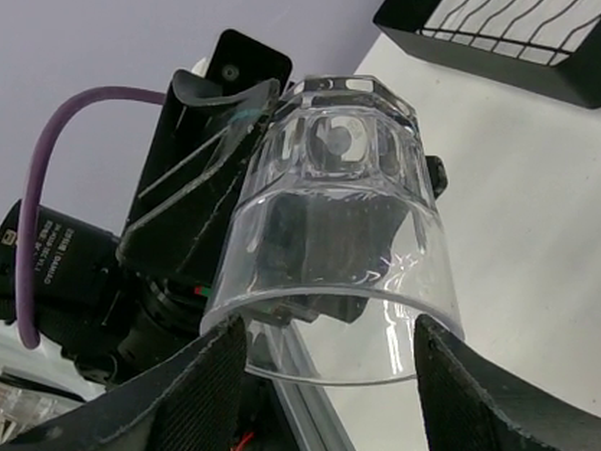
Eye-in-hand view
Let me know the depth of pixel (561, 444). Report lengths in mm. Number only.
64
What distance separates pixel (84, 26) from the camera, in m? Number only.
0.674
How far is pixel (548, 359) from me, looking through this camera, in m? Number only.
0.330
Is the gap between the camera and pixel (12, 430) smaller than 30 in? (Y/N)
N.
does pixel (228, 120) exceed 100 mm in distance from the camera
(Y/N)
Y.
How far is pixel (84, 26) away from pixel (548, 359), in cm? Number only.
61.2
